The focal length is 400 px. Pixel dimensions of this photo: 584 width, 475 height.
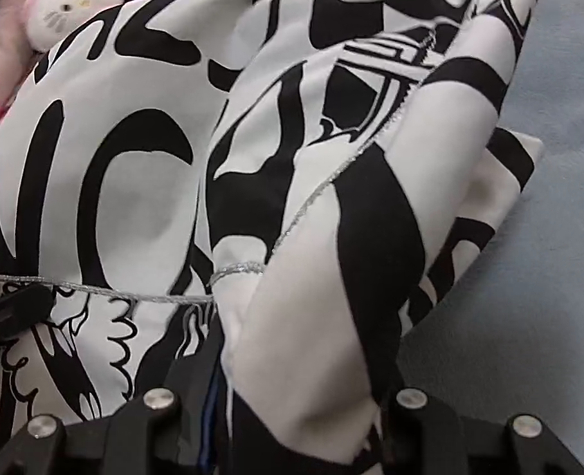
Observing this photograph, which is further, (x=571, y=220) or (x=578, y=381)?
(x=571, y=220)

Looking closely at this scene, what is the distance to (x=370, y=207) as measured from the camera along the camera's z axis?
0.07 metres

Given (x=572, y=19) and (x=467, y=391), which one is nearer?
(x=467, y=391)

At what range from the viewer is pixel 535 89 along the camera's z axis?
0.603 ft

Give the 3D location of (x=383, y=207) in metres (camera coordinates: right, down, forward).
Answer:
(0.016, -0.005, 0.068)

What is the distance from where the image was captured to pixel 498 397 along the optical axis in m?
0.13

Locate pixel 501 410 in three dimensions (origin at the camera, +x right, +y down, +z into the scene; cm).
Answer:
(8.2, 6.8, 12.7)

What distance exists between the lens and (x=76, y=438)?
70 mm

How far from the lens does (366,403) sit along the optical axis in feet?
0.23

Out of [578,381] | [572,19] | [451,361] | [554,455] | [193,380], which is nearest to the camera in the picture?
[554,455]

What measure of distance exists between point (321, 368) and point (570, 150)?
178 mm

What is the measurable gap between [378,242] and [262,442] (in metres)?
0.04

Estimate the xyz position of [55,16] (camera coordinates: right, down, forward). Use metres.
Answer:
(-0.371, -0.344, 0.463)

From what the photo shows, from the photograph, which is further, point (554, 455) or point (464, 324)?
point (464, 324)

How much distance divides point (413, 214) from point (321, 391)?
0.115 feet

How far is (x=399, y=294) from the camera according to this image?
0.07m

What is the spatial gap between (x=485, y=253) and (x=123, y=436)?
6.19 inches

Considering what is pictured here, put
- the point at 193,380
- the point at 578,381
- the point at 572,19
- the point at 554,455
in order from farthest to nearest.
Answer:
the point at 572,19 → the point at 578,381 → the point at 193,380 → the point at 554,455

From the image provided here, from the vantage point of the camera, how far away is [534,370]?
0.416 feet

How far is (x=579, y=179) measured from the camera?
0.500 feet

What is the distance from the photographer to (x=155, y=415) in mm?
75

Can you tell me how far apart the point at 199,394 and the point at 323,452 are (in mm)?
34

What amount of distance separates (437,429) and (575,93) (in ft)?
0.67
